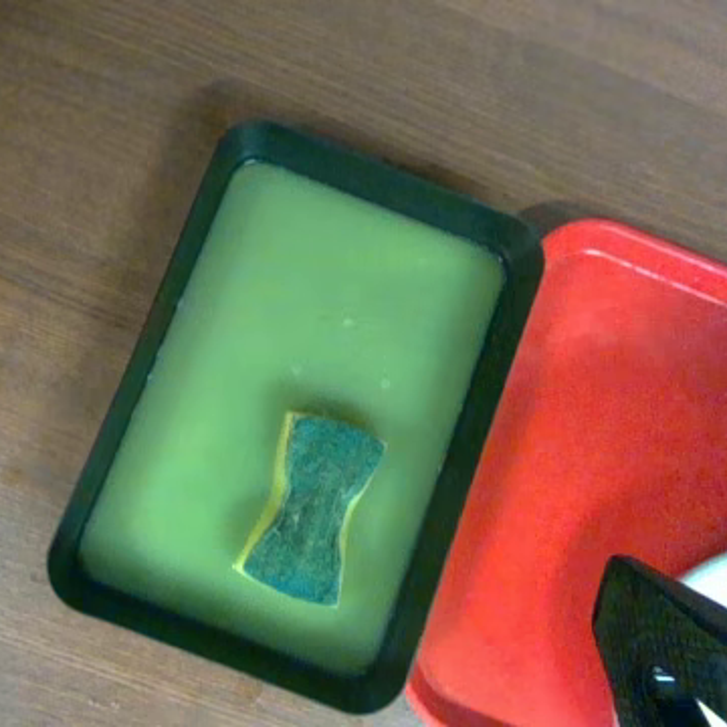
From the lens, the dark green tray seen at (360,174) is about 37.0 cm away.
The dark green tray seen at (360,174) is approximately 19.1 cm in width.
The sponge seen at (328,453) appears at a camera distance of 35.5 cm.
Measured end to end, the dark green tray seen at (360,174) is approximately 28.0 cm.
